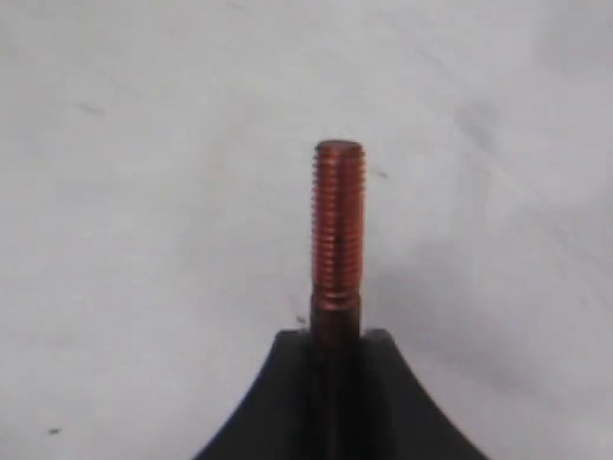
range to the spot at [204, 153] (metres) = 0.169
range to the spot at [430, 253] (metres) = 0.178
the spot at [299, 359] depth value (metres) = 0.094
the spot at [200, 78] range from camera (metres) = 0.161
farther-by the spot at [606, 333] vs the spot at [317, 263] (metres) = 0.081
the spot at [299, 359] to the spot at [200, 78] dist (metres) = 0.096
the spot at [485, 18] camera depth (metres) = 0.152
